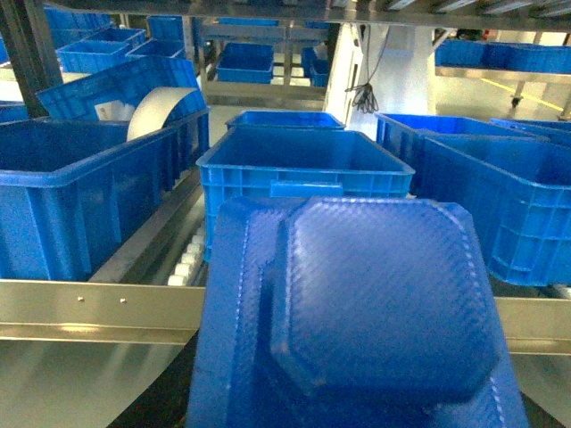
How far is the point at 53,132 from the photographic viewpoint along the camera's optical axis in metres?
0.85

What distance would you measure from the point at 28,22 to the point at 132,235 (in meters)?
0.81

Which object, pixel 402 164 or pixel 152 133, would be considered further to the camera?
pixel 152 133

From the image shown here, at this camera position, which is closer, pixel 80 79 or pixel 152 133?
pixel 152 133

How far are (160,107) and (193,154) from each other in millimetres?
299

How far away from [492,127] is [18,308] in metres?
1.27

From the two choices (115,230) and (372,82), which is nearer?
(115,230)

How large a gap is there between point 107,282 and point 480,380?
20.18 inches

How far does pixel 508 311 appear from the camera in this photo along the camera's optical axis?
1.642 feet

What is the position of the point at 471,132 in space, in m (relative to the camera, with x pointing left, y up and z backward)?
(-0.626, 0.321, -1.264)

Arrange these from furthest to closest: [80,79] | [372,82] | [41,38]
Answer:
[372,82] → [41,38] → [80,79]

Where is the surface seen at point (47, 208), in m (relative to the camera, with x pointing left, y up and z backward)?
(0.303, 0.019, -0.442)

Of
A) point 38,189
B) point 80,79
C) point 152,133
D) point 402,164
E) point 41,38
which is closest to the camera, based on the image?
point 38,189

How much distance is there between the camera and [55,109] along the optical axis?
0.89 meters

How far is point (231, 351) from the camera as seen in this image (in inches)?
2.68

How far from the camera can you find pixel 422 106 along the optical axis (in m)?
1.60

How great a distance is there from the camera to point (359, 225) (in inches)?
2.89

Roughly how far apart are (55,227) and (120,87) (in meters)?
0.57

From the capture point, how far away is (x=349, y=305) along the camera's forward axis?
6.7 cm

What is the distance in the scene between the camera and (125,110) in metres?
0.90

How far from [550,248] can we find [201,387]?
0.61 m

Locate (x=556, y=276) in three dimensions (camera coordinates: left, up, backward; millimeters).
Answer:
(-407, -83, -555)

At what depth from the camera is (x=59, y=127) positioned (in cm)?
84.8
